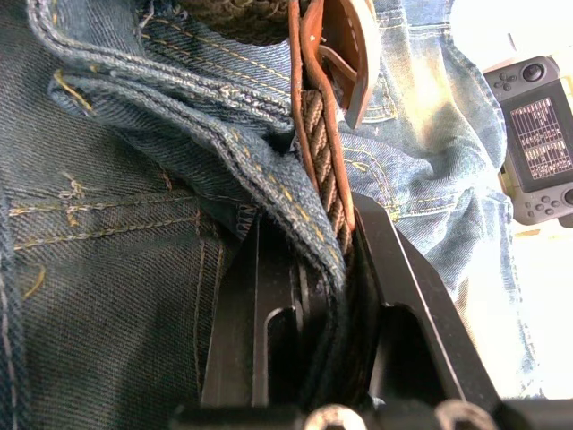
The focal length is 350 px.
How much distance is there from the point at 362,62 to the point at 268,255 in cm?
4.6

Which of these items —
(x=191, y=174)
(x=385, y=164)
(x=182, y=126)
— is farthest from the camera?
(x=385, y=164)

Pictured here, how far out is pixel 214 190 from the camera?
0.096m

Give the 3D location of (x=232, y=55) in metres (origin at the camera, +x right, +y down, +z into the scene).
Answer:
(-0.017, -0.051, 0.117)

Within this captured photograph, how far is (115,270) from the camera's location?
0.287 ft

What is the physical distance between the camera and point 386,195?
0.161 metres

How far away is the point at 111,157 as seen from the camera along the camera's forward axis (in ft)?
0.309

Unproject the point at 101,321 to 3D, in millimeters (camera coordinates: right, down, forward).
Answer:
(-44, 27, 82)

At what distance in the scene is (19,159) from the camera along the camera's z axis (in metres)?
0.082

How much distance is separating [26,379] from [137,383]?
0.89 inches

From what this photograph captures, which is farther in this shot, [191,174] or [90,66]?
[191,174]

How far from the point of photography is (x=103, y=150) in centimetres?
9.3

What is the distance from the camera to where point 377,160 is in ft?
0.536

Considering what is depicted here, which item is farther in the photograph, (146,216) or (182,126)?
(146,216)

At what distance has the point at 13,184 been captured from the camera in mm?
79

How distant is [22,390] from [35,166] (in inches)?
1.95

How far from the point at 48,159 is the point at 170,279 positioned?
0.140 ft

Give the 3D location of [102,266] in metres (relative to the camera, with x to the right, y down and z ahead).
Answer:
(-0.045, 0.014, 0.086)

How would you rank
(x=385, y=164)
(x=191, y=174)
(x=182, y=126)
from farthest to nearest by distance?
(x=385, y=164), (x=191, y=174), (x=182, y=126)

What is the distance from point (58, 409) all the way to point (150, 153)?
0.062 meters

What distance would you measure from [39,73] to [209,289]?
71mm

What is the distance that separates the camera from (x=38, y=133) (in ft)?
0.280

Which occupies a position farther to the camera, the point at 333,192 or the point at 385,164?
the point at 385,164
